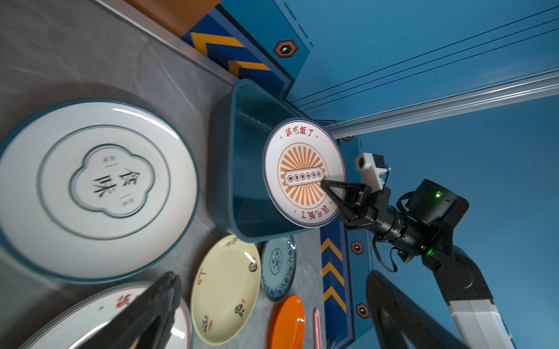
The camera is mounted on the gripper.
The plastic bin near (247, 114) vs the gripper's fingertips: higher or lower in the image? Higher
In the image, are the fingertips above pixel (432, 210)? No
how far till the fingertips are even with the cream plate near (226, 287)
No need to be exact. 16 centimeters
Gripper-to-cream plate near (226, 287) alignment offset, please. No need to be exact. Left by 8 centimeters, down by 23 centimeters
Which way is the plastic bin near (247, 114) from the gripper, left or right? Left
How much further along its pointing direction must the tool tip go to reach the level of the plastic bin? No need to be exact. 35 centimeters
